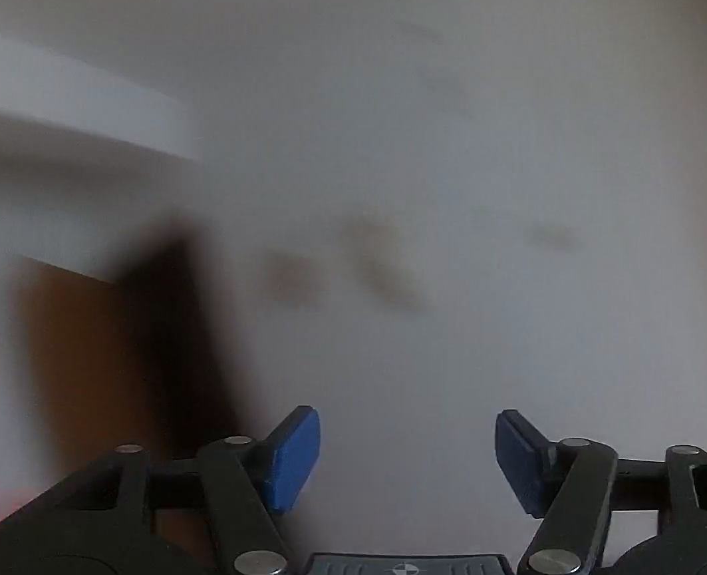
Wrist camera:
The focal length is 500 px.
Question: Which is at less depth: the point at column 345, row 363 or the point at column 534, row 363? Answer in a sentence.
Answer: Of the point at column 534, row 363 and the point at column 345, row 363, the one nearer the lens is the point at column 534, row 363.

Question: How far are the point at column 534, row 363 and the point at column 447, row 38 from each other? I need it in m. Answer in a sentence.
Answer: From the point at column 534, row 363 to the point at column 447, row 38 it is 1.24 metres.

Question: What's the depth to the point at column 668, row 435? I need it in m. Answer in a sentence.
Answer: The point at column 668, row 435 appears at a camera distance of 1.44 metres.

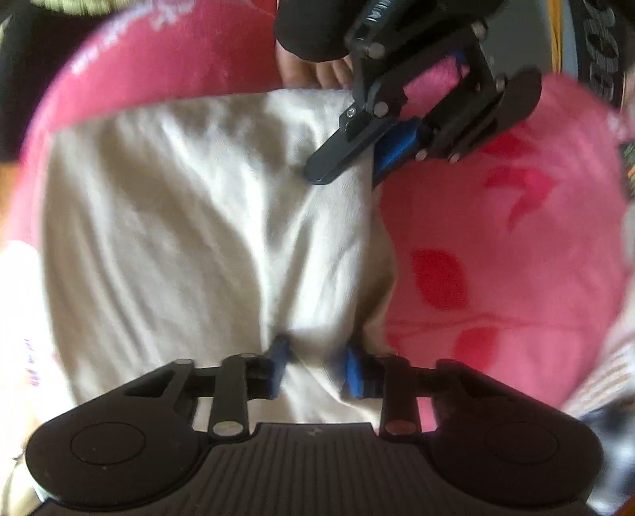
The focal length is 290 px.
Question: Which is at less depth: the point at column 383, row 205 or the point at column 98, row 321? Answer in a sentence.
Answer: Of the point at column 98, row 321 and the point at column 383, row 205, the one nearer the lens is the point at column 98, row 321.

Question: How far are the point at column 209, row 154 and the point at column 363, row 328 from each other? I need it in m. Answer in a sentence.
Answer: From the point at column 209, row 154 to the point at column 363, row 328 it is 0.12 metres.

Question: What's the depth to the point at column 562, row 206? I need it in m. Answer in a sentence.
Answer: The point at column 562, row 206 appears at a camera distance of 0.18 metres.

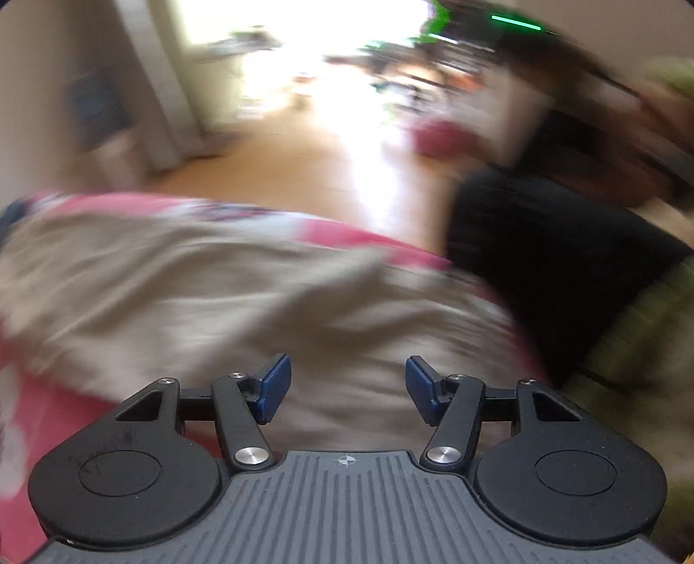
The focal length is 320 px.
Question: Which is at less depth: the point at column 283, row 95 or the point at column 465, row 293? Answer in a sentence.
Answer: Of the point at column 465, row 293 and the point at column 283, row 95, the one nearer the lens is the point at column 465, row 293.

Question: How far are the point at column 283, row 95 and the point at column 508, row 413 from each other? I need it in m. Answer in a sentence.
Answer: From the point at column 283, row 95 to the point at column 508, row 413 it is 2.43 metres.

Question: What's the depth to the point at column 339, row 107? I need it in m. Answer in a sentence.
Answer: The point at column 339, row 107 appears at a camera distance of 1.78 metres.

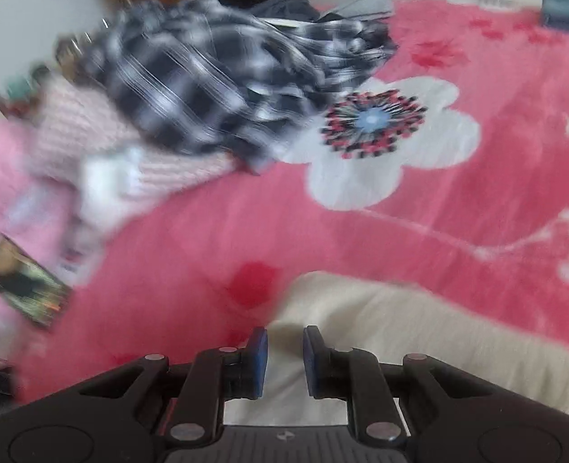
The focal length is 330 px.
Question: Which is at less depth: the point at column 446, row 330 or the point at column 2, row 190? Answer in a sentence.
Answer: Of the point at column 2, row 190 and the point at column 446, row 330, the one nearer the lens is the point at column 446, row 330.

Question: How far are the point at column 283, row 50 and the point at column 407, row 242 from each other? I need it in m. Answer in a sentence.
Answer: From the point at column 283, row 50 to the point at column 407, row 242 it is 0.27 metres.

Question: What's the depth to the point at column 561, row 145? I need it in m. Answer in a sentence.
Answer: The point at column 561, row 145 appears at a camera distance of 0.23 metres.

